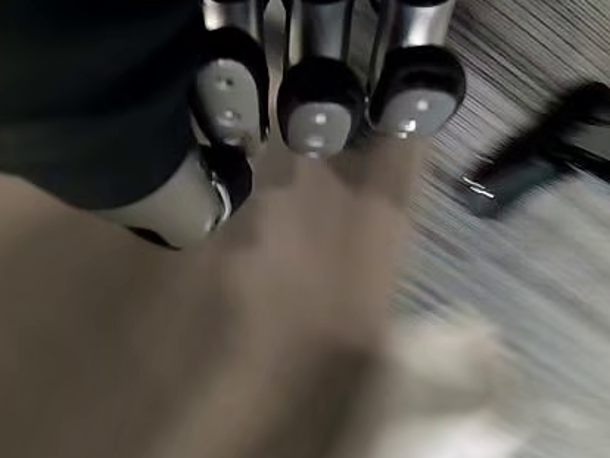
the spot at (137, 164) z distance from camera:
9 cm
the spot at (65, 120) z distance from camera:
6 cm
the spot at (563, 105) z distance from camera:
52 cm
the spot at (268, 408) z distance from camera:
15 cm
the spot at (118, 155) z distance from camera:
7 cm
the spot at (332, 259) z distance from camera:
19 cm
